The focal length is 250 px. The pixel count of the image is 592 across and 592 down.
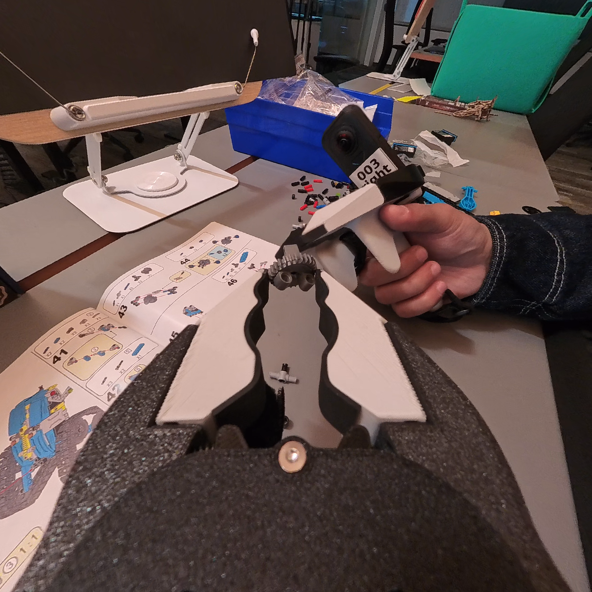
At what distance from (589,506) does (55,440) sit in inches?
14.45

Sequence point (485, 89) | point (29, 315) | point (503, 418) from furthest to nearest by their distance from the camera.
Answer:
point (485, 89)
point (29, 315)
point (503, 418)

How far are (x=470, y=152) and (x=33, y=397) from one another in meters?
0.916

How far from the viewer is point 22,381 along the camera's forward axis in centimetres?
19.1

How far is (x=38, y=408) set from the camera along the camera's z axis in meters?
0.182

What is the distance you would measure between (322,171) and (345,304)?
1.444 ft

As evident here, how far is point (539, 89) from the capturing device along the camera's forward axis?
92.5cm

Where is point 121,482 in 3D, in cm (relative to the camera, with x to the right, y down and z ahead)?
(-3.6, 3.8, 5.1)

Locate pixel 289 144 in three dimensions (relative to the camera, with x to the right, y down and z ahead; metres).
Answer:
(-0.013, -0.282, 0.462)

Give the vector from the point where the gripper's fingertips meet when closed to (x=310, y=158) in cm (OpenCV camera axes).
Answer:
(2.7, -24.2, 31.2)

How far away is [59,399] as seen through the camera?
185mm

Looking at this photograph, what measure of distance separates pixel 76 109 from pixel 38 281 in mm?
175

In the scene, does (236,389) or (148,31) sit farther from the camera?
(148,31)

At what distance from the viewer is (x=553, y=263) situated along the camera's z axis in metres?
0.230

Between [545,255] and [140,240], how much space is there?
442 millimetres

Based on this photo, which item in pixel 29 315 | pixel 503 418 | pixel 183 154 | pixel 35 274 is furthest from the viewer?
pixel 183 154

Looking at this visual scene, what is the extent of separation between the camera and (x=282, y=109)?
42.2 cm

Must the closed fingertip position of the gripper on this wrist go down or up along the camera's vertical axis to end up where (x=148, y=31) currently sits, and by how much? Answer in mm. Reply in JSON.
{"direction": "up", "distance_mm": 252}

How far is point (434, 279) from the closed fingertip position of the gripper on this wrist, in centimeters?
13.8

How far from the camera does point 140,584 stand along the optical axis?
0.037 meters

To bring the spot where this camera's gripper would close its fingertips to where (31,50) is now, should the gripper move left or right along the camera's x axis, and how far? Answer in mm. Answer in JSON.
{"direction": "left", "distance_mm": 213}

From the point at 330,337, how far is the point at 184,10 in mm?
391

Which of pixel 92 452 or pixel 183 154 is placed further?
pixel 183 154

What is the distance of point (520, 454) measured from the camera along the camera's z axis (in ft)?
0.636

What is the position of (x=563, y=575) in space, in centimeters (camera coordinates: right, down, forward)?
(16.4, 17.1, 15.2)

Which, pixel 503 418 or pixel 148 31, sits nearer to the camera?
pixel 503 418

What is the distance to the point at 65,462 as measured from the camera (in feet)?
0.540
